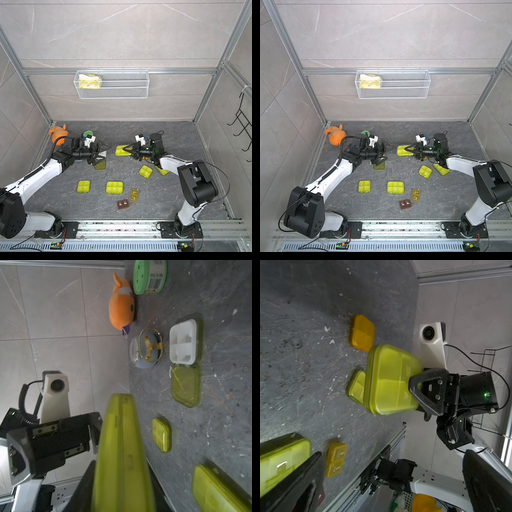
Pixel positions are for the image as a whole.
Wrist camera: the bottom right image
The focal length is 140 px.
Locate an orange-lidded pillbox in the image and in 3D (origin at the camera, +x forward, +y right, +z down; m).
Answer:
(362, 333), at (0.326, -0.053, -0.115)

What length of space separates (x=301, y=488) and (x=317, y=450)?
247 millimetres

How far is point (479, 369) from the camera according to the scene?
0.63 metres

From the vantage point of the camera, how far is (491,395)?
0.766 ft

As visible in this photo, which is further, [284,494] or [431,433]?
[431,433]

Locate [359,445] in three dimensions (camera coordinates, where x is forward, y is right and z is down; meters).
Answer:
(0.424, -0.078, 0.161)

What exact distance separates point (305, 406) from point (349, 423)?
0.451 ft

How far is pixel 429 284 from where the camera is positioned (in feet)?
2.27

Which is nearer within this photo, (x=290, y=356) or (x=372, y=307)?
(x=290, y=356)

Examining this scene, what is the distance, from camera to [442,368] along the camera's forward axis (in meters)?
0.21

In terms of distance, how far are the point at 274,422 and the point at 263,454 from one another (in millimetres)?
40

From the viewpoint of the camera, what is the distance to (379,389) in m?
0.14

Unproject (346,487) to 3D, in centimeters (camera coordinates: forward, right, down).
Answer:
(40.5, -10.7, 26.2)

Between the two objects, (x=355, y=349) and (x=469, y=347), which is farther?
(x=469, y=347)

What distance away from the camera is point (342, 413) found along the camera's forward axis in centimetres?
33.8

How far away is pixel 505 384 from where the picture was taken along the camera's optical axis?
0.59 m

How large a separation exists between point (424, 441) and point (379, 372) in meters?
0.76

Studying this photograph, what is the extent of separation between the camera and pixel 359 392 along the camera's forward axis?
1.154ft
